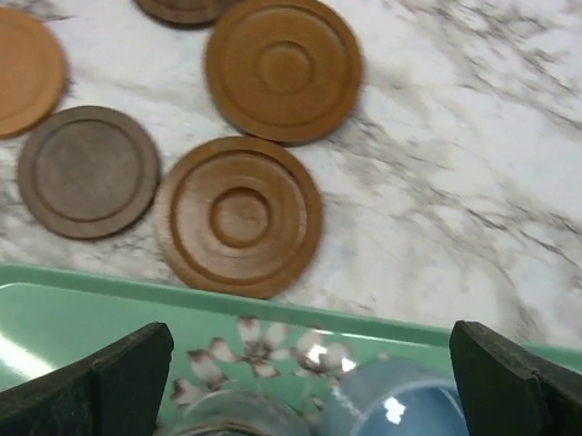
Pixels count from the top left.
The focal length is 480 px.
Measure the width of the dark wooden coaster at (88, 177) from the image. -> 8.8 cm
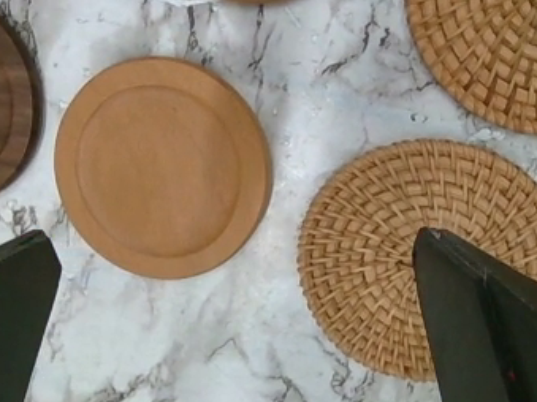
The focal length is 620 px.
Measure the width of the smooth light wooden coaster at (160, 151) from the image. -> 8.9 cm
